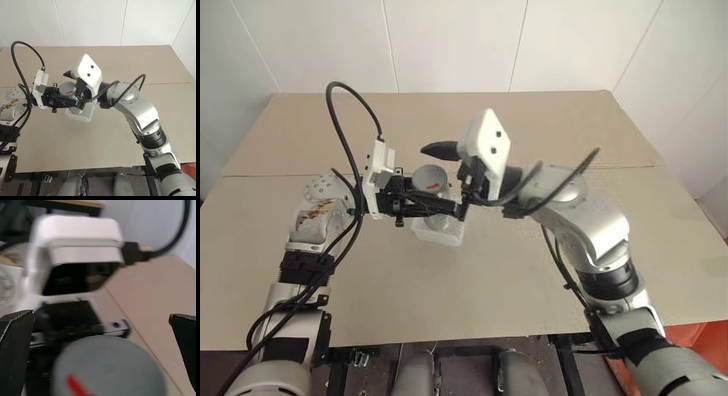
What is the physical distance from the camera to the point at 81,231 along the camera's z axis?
0.364ft

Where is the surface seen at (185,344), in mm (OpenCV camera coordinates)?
(35, 18, 92)

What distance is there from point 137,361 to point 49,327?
5.9cm

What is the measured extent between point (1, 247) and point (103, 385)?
0.15 m

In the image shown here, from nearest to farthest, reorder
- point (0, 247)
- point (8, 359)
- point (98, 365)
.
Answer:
point (8, 359) → point (98, 365) → point (0, 247)

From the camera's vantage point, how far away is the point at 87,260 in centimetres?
11.1

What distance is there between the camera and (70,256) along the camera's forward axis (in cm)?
10.9

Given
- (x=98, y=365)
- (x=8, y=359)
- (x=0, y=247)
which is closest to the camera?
(x=8, y=359)

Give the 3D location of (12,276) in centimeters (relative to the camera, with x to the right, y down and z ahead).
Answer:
(-8.2, -2.0, 21.1)

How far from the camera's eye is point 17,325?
3.10 inches

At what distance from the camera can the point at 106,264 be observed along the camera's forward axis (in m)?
0.12

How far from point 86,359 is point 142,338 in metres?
0.35

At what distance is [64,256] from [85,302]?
6.1 cm

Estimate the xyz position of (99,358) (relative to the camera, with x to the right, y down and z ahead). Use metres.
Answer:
(0.000, 0.027, 0.101)

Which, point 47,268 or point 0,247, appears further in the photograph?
point 0,247

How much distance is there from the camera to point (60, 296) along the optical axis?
15.3 cm

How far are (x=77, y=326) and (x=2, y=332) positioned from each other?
2.97 inches

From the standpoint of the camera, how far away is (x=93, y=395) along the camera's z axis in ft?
0.29

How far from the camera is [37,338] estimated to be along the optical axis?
138 mm

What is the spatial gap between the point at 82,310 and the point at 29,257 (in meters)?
0.05

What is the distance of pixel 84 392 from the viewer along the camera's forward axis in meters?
0.09

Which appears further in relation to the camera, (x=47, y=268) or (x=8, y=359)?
(x=47, y=268)

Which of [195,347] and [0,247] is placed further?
[0,247]
